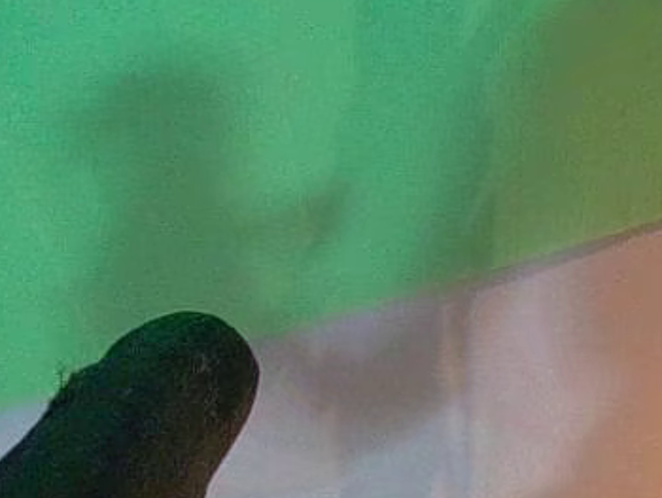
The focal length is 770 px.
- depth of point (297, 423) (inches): 20.0
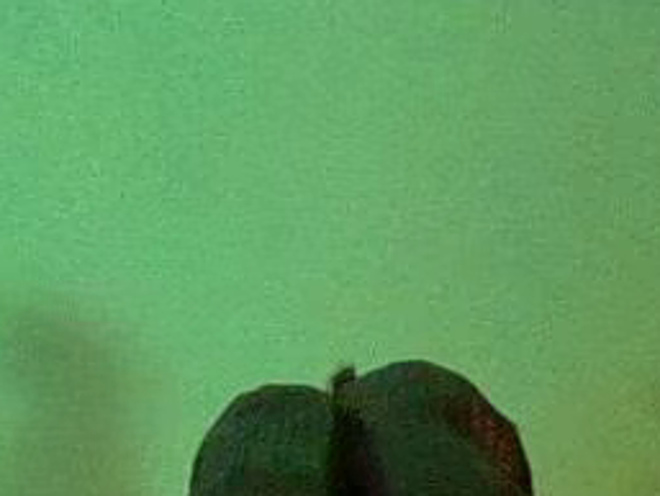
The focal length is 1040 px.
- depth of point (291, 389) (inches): 3.6
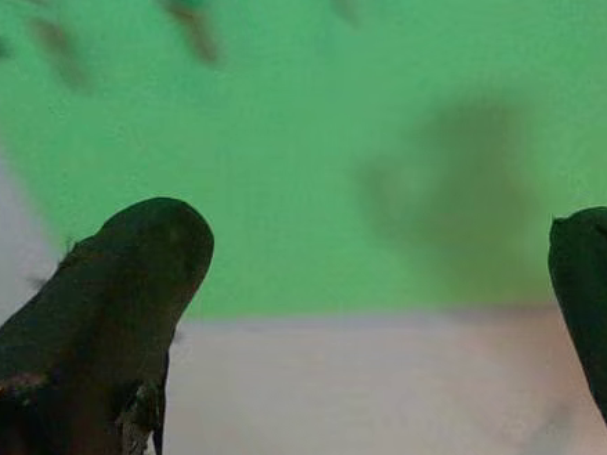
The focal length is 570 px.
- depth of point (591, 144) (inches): 12.9
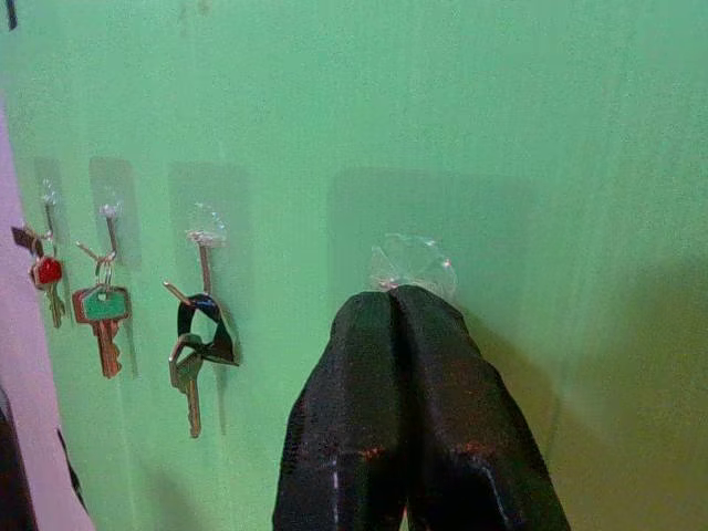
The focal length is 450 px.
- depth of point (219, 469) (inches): 7.7
